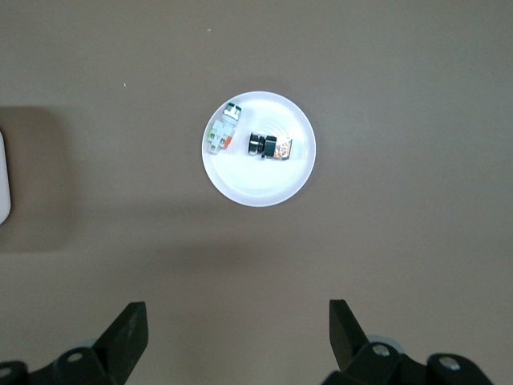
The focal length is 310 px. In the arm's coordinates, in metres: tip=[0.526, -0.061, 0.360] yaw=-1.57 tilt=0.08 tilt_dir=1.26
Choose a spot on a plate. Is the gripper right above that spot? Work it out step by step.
Plate: at (255, 180)
Spot straight below the gripper: (265, 209)
Error right in the picture ≈ -0.016 m
Error up in the picture ≈ 0.048 m
Picture right, in the arm's axes = (cos(yaw), sin(yaw)) = (cos(-1.57), sin(-1.57)) = (0.001, -1.000)
Picture up, in the arm's axes = (-sin(yaw), cos(yaw)) = (1.000, 0.001)
Move = error right · picture right + error up · picture up = -0.016 · (0.001, -1.000) + 0.048 · (1.000, 0.001) = (0.048, 0.016) m
New position = tip + move = (0.526, -0.061) + (0.048, 0.016) = (0.574, -0.045) m
Distance to move = √(0.048² + 0.016²) = 0.051 m
Lined up (within 0.02 m)? 0.051 ≥ 0.02, so no
